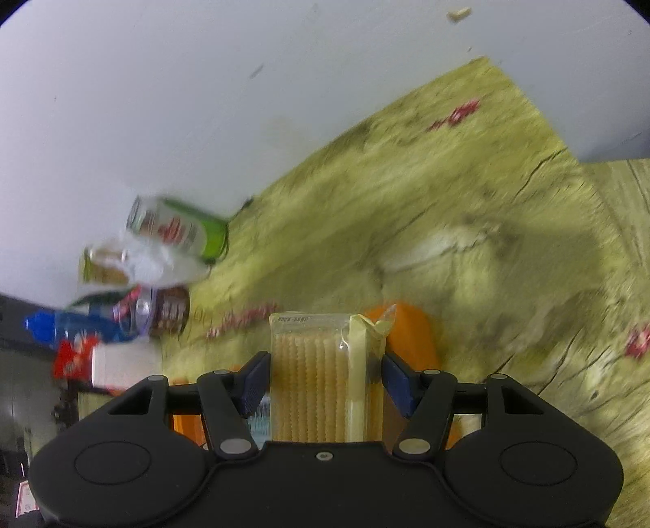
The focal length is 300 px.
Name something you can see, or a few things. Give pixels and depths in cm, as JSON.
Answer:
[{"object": "packet", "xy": [313, 386], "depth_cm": 11.6}, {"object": "orange tray", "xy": [410, 337], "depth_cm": 19.9}]

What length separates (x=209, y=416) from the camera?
66 mm

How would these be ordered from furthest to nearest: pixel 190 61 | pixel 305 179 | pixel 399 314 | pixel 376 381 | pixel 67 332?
pixel 67 332 > pixel 305 179 > pixel 190 61 > pixel 399 314 > pixel 376 381

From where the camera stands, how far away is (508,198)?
217mm

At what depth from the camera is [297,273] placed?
0.357 metres

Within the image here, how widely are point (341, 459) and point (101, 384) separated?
0.620m

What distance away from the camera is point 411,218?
27.6cm

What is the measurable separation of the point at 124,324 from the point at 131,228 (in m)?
0.297

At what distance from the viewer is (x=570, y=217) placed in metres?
0.178

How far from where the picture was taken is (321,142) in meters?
0.377

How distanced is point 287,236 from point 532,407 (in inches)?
13.80

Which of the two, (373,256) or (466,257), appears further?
(373,256)

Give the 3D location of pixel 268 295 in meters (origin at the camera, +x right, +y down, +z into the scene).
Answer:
(-0.075, 0.013, 0.383)

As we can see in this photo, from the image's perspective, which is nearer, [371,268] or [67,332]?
[371,268]

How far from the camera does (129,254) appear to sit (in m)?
0.418

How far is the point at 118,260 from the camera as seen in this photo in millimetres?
404

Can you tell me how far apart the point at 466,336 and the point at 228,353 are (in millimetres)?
321

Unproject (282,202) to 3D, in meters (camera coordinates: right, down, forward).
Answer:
(-0.063, -0.114, 0.411)
